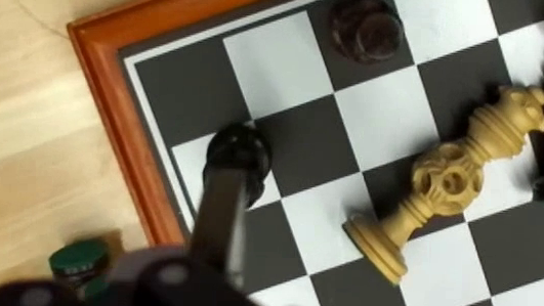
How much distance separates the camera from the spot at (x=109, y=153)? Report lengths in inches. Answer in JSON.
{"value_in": 14.3}
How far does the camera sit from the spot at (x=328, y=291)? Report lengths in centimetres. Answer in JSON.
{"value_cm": 35.9}
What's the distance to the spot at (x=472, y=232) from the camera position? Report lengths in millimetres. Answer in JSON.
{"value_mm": 351}
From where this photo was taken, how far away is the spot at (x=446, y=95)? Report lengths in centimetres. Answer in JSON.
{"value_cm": 33.9}
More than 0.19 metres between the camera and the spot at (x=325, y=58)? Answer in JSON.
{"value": true}
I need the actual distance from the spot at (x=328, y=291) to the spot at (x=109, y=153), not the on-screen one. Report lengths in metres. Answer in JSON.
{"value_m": 0.123}
